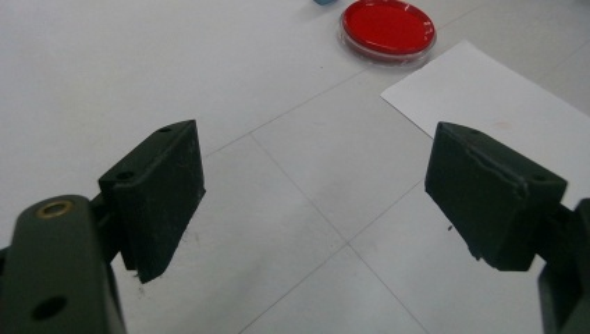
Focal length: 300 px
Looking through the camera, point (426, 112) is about 21 centimeters away.
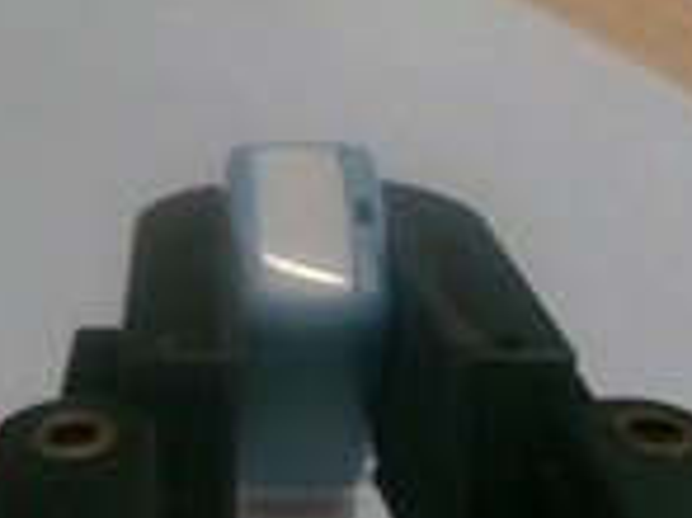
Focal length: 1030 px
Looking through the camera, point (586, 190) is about 31 centimeters away.
